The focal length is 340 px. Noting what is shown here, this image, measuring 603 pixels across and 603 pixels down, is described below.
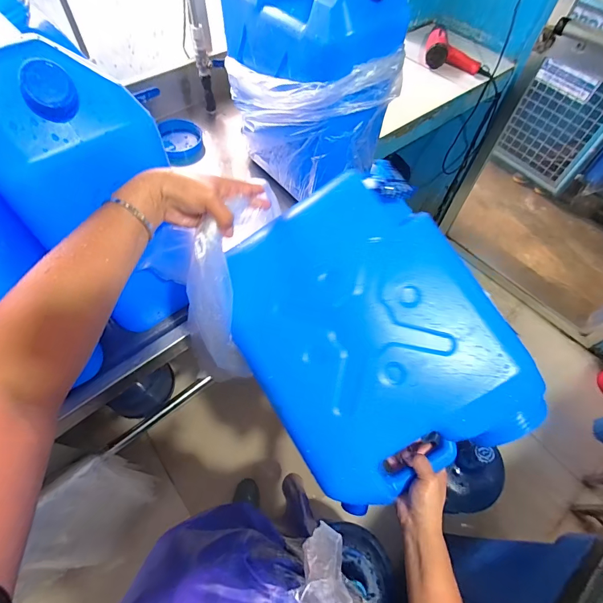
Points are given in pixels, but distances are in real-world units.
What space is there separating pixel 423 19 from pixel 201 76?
1.029 metres

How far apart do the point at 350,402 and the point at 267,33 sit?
1.891 ft

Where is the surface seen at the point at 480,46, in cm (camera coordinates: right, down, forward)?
(67.0, -95.3, 128.9)

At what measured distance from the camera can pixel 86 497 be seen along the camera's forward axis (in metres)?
0.779

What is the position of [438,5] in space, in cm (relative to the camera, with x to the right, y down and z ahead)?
(52.5, -113.5, 132.2)

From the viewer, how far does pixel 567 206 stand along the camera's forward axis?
82.27 inches

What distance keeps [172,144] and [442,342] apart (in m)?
0.811

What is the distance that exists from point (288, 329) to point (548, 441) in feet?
4.714

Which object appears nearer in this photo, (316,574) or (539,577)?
(316,574)

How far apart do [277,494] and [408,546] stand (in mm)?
912

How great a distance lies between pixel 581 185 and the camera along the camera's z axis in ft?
6.539

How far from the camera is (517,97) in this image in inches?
49.69

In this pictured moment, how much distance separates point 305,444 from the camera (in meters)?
0.444

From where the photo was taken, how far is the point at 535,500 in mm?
1350

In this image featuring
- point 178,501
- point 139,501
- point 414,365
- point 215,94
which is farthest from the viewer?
point 178,501

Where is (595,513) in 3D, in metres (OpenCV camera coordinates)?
(1.043, 0.752, 1.222)

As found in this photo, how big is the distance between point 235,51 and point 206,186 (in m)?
0.448

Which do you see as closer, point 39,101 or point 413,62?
point 39,101

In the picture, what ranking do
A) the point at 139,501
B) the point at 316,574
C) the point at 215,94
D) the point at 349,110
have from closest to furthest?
the point at 316,574 → the point at 349,110 → the point at 215,94 → the point at 139,501

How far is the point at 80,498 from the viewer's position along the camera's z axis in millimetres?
767

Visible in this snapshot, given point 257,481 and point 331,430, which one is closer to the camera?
point 331,430

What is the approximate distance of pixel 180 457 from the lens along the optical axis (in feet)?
4.465

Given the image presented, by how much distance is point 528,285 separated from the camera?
183.0cm
